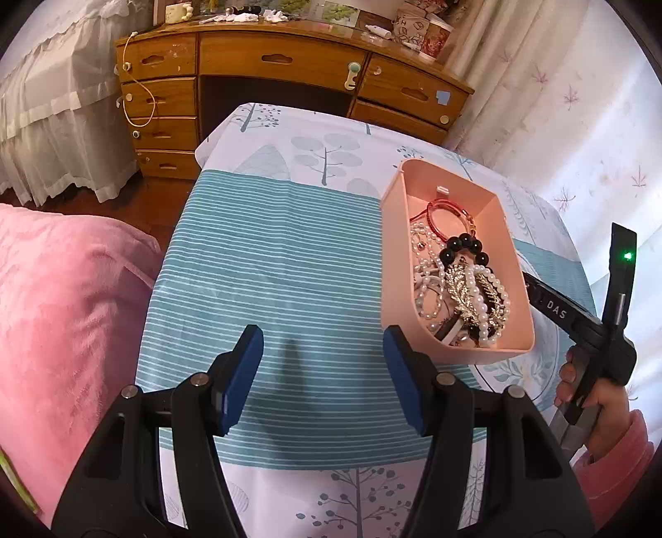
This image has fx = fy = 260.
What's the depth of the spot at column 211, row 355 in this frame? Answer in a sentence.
It's 13.8 centimeters away.
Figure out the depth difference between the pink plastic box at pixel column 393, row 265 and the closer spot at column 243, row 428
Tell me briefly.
By about 5.6 centimeters.
